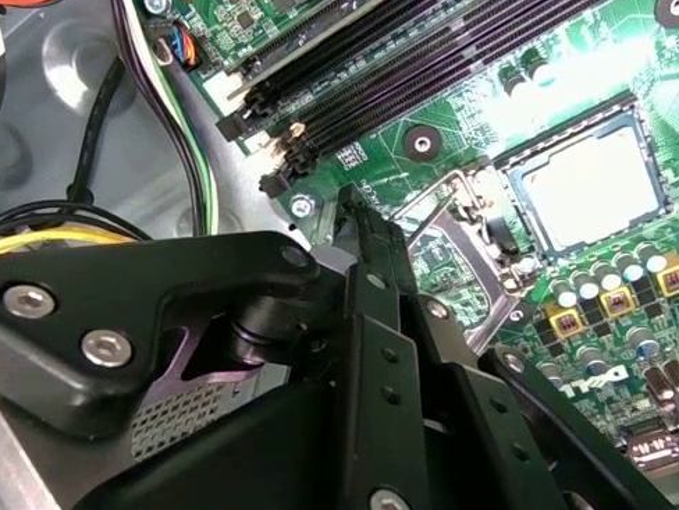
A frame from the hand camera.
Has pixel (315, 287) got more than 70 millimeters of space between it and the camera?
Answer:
yep
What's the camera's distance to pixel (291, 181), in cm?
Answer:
16.0
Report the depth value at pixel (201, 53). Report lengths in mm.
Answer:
161
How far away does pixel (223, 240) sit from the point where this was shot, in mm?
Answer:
107
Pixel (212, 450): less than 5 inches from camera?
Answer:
yep
